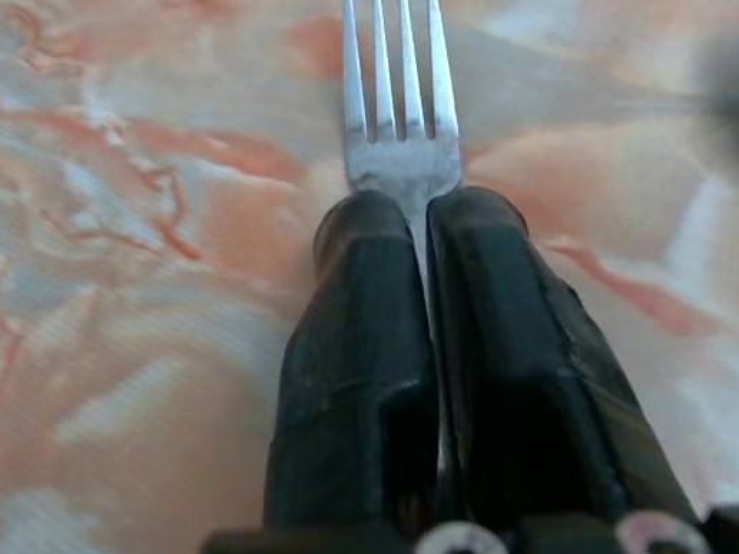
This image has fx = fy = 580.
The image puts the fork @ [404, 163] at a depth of twelve centimetres.
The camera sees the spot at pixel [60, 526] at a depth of nine centimetres.
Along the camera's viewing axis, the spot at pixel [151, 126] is thirteen centimetres out.
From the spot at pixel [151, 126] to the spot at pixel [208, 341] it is six centimetres.
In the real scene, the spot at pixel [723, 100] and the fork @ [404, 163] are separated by seven centimetres, point to point.
